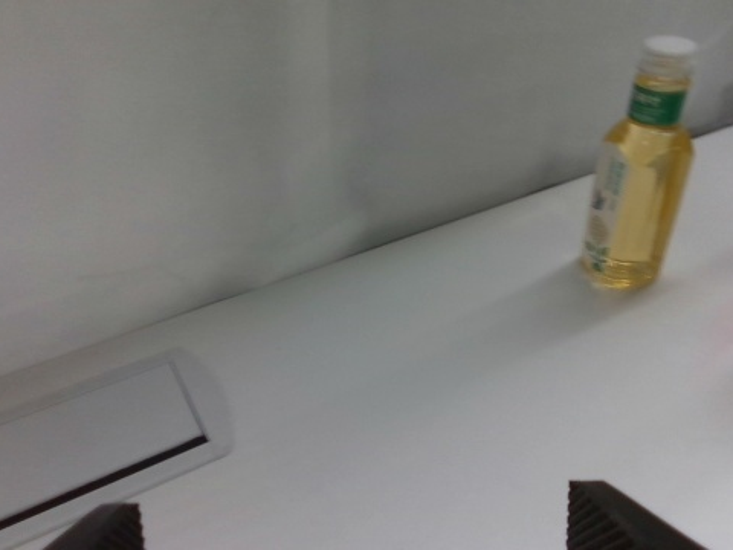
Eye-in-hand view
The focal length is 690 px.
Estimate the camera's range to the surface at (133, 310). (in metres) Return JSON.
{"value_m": 0.544}
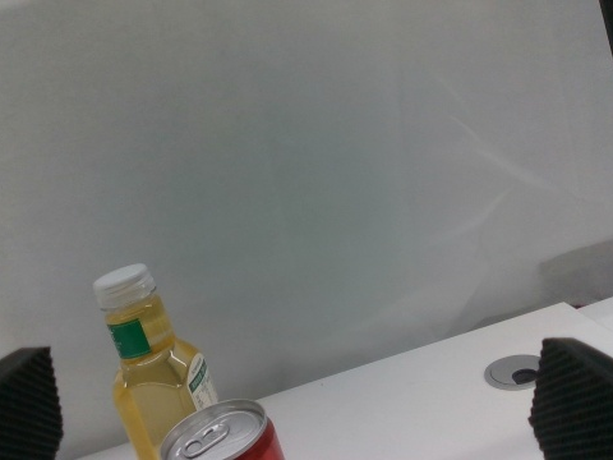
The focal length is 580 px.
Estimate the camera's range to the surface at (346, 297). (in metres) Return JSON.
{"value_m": 0.635}
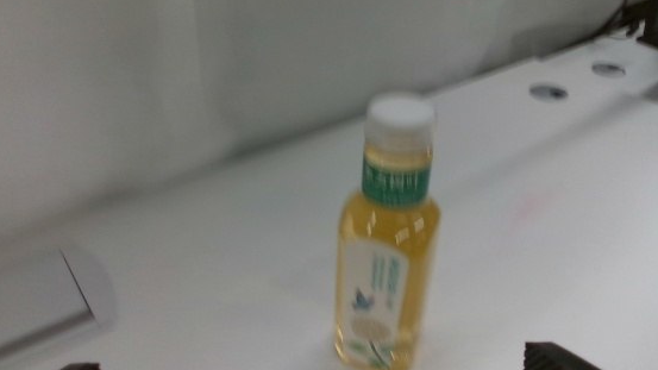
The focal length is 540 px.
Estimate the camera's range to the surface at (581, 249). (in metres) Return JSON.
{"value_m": 0.443}
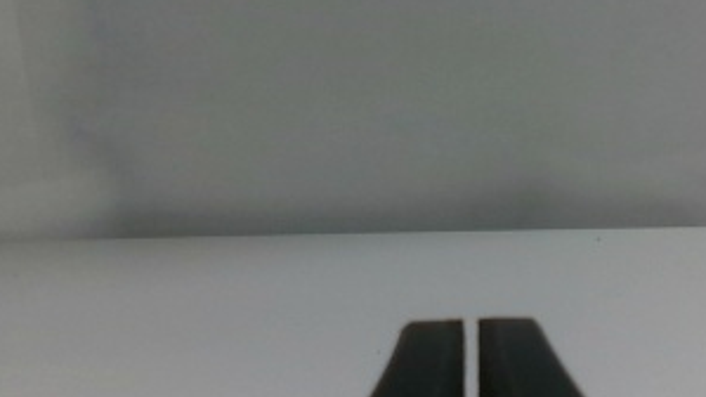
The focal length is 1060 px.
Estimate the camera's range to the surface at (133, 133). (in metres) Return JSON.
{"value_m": 0.637}
